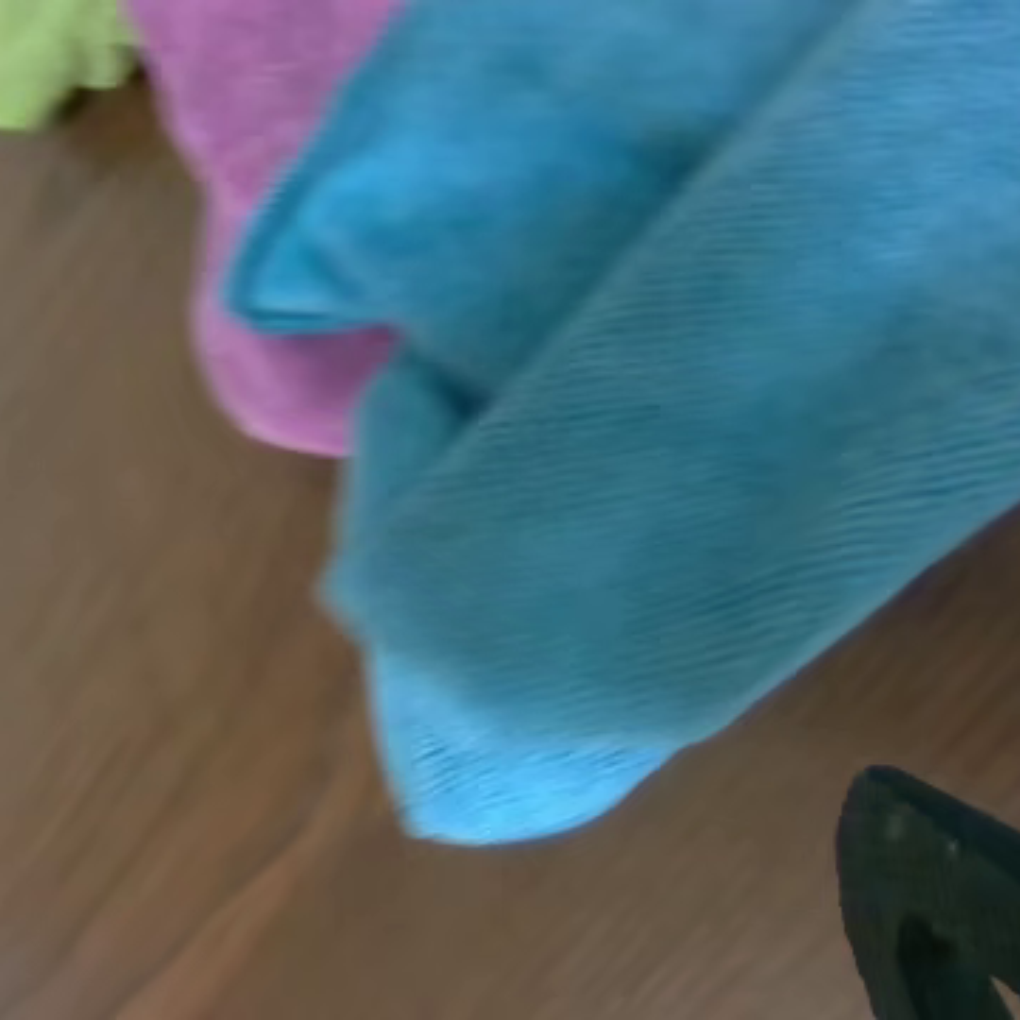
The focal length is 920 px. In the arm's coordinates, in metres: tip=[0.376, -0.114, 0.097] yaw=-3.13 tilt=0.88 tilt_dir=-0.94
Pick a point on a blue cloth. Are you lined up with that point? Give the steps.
Blue cloth: at (800, 270)
Going straight down, the gripper lands at: (701, 796)
Gap right in the picture ≈ 0.035 m
Gap up in the picture ≈ 0.087 m
Picture right, in the arm's axes = (cos(yaw), sin(yaw)) = (cos(-3.13), sin(-3.13)) = (-1.000, -0.012)
Picture up, in the arm's axes = (-sin(yaw), cos(yaw)) = (0.012, -1.000)
Move = gap right × picture right + gap up × picture up = 0.035 × (-1.000, -0.012) + 0.087 × (0.012, -1.000) = (-0.034, -0.087) m
Goal = tip + move = (0.376, -0.114) + (-0.034, -0.087) = (0.342, -0.201) m
Length of the move = √((-0.034)² + (-0.087)²) = 0.093 m
Lined up (within 0.02 m)? 0.093 ≥ 0.02, so no
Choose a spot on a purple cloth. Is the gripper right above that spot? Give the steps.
Purple cloth: at (253, 58)
Going straight down, the gripper lands at: (701, 796)
Gap right in the picture ≈ -0.087 m
Gap up in the picture ≈ 0.184 m
Picture right, in the arm's axes = (cos(yaw), sin(yaw)) = (cos(-3.13), sin(-3.13)) = (-1.000, -0.012)
Picture up, in the arm's axes = (-sin(yaw), cos(yaw)) = (0.012, -1.000)
Move = gap right × picture right + gap up × picture up = -0.087 × (-1.000, -0.012) + 0.184 × (0.012, -1.000) = (0.089, -0.183) m
Goal = tip + move = (0.376, -0.114) + (0.089, -0.183) = (0.465, -0.297) m
Length of the move = √(0.089² + (-0.183)²) = 0.203 m
Lined up (within 0.02 m)? 0.203 ≥ 0.02, so no
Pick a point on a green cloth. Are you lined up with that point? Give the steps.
Green cloth: at (32, 46)
Going straight down, the gripper lands at: (701, 796)
Gap right in the picture ≈ -0.207 m
Gap up in the picture ≈ 0.253 m
Picture right, in the arm's axes = (cos(yaw), sin(yaw)) = (cos(-3.13), sin(-3.13)) = (-1.000, -0.012)
Picture up, in the arm's axes = (-sin(yaw), cos(yaw)) = (0.012, -1.000)
Move = gap right × picture right + gap up × picture up = -0.207 × (-1.000, -0.012) + 0.253 × (0.012, -1.000) = (0.210, -0.251) m
Goal = tip + move = (0.376, -0.114) + (0.210, -0.251) = (0.586, -0.365) m
Length of the move = √(0.210² + (-0.251)²) = 0.327 m
Lined up (within 0.02 m)? 0.327 ≥ 0.02, so no
